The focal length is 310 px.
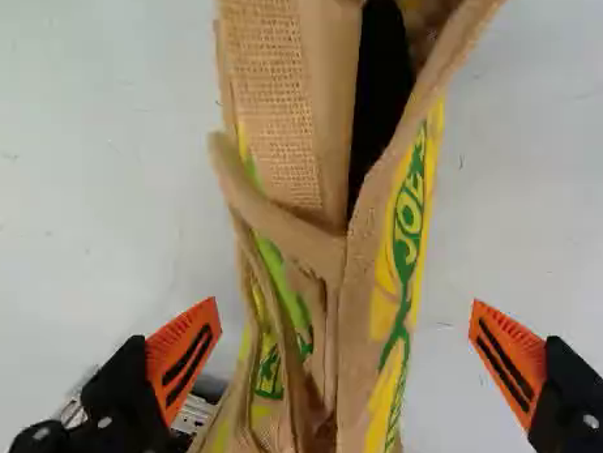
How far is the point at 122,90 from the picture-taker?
15.70 inches

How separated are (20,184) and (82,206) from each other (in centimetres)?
8.4

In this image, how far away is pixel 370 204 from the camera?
10.7cm

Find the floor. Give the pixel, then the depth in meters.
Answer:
[594, 176], 0.350 meters

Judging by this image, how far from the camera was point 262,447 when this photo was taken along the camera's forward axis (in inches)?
8.06

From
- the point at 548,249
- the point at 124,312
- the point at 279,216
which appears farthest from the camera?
the point at 124,312

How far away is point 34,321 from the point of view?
577 mm

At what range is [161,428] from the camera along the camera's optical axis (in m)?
0.125

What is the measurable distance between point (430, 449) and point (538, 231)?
51.6cm

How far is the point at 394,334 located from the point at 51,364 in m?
0.700

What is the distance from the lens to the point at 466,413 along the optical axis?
0.548 metres

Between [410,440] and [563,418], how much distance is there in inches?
25.19

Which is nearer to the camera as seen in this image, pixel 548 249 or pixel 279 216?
pixel 279 216

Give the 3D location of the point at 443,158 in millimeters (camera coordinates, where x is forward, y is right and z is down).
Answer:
(370, 174, -84)

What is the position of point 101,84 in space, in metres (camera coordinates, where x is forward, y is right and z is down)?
(0.399, -0.228, -0.163)

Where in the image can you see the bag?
[276, 85]

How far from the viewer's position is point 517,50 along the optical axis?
314 mm

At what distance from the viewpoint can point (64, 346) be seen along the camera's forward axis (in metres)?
0.593

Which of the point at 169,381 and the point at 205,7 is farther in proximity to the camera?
the point at 205,7
